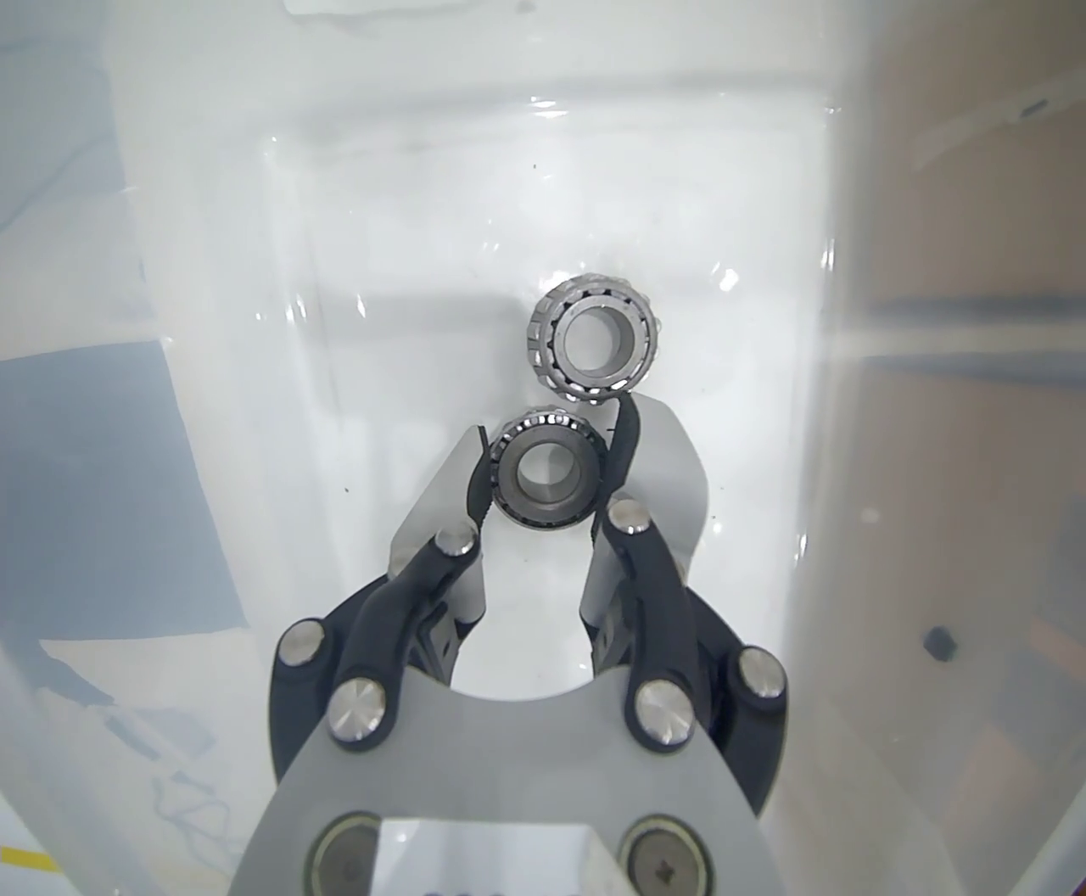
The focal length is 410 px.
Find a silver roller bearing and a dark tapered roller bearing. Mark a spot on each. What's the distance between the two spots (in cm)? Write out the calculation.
Silver roller bearing: at (555, 340), depth ≈ 11.4 cm
Dark tapered roller bearing: at (548, 478), depth ≈ 12.8 cm
Offset across the image ≈ 4.0 cm
Depth offset = 12.8 − 11.4 = 1.4 cm
Straight-line distance = √(offset across the image² + depth offset²) = √(4.0² + 1.4²) = 4.2 cm
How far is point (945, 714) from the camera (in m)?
0.097
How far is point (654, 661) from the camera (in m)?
0.063
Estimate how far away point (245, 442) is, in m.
0.136
